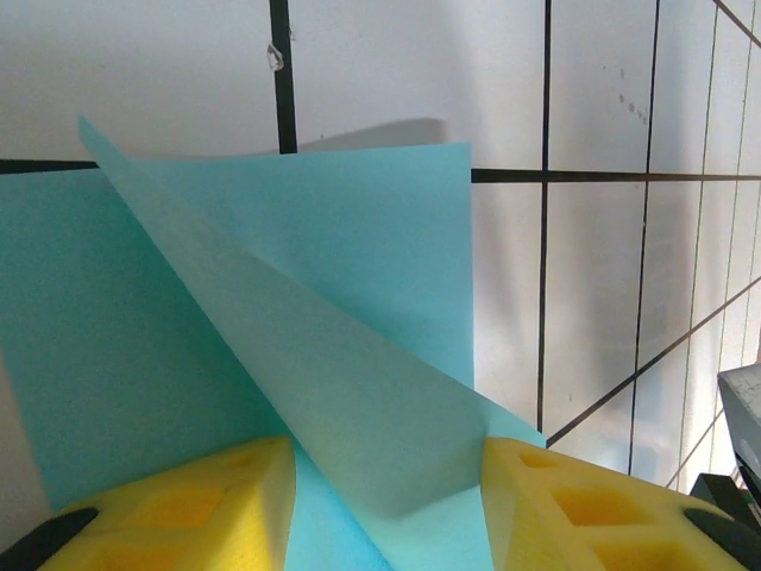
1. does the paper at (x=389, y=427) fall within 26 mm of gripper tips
Yes
